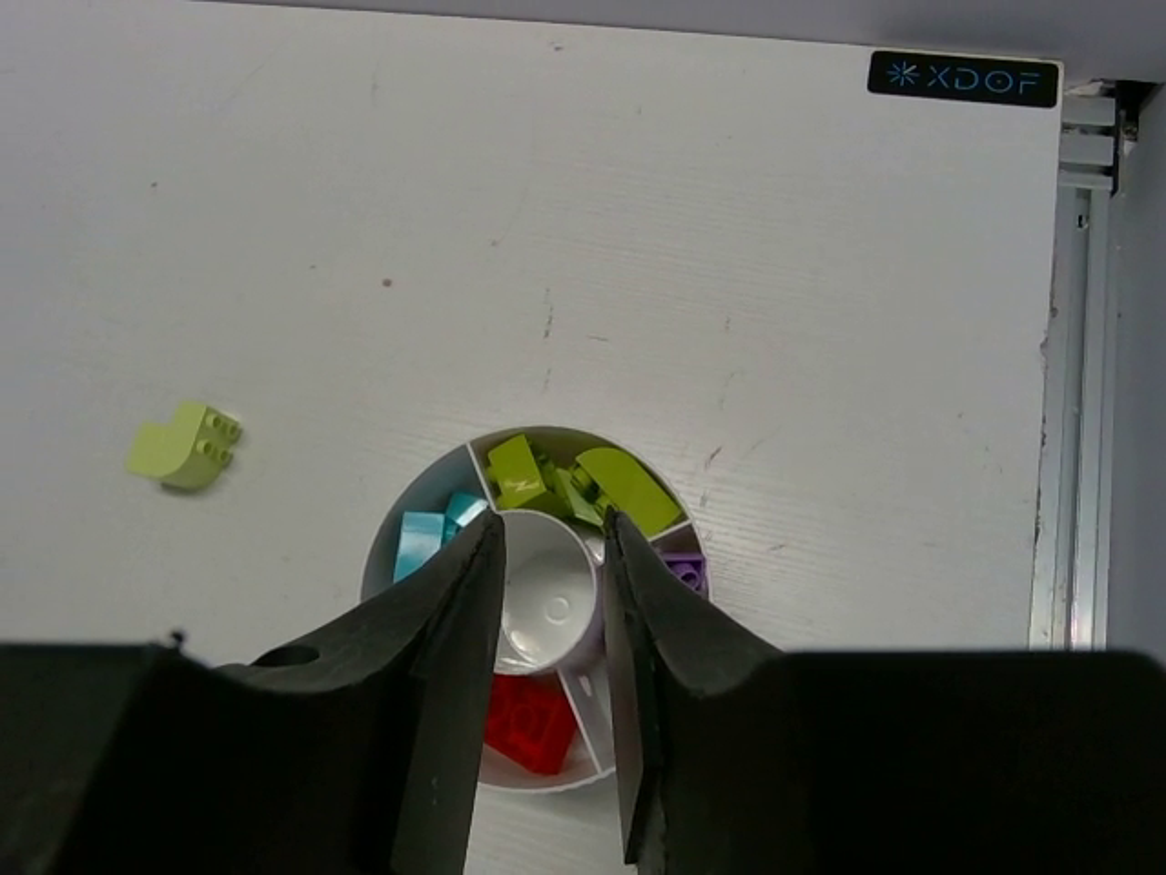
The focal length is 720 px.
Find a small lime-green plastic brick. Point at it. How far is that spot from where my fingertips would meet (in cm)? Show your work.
Where the fingertips would meet: at (553, 527), depth ≈ 14.9 cm
Small lime-green plastic brick: at (184, 454), depth ≈ 40.7 cm
Forward = object depth - fingertip depth = 40.7 - 14.9 = 25.8 cm
Right of the fingertips ≈ -22.3 cm
Down from the fingertips ≈ -1.3 cm
Straight-line distance = sqrt(forward^2 + right^2 + down^2) = sqrt(25.8^2 + (-22.3)^2 + (-1.3)^2) = 34.1 cm
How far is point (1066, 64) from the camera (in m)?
0.442
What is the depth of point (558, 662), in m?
0.259
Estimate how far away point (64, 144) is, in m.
0.534
